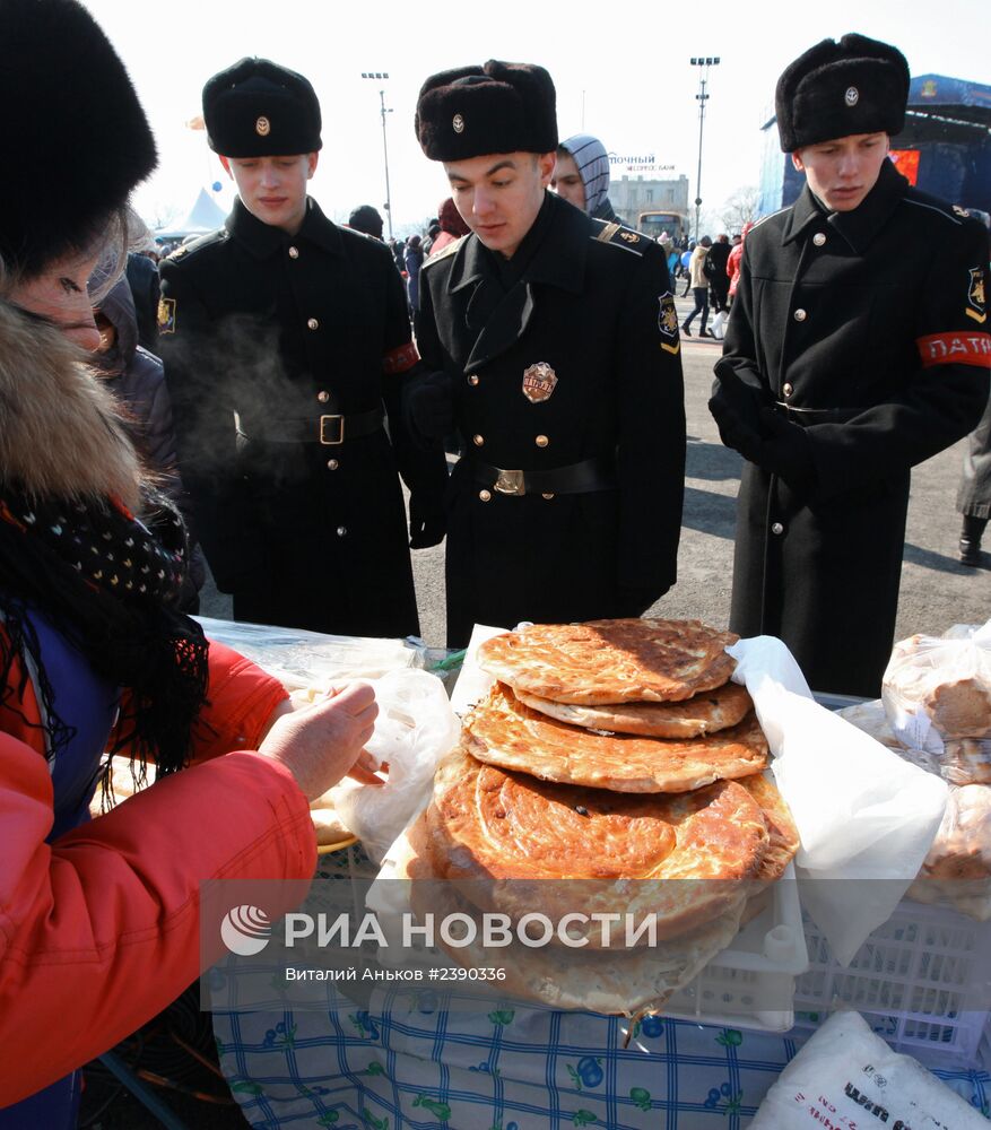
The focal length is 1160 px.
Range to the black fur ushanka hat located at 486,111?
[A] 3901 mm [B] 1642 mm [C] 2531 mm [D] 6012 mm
[B]
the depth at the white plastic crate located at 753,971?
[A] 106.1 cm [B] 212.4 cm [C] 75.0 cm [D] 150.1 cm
[A]
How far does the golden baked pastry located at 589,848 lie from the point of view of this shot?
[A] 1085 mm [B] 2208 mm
[A]
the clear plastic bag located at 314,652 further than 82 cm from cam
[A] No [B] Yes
[B]
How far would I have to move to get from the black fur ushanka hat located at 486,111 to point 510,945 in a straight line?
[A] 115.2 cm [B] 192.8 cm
[A]
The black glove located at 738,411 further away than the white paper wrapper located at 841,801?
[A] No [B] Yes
[B]
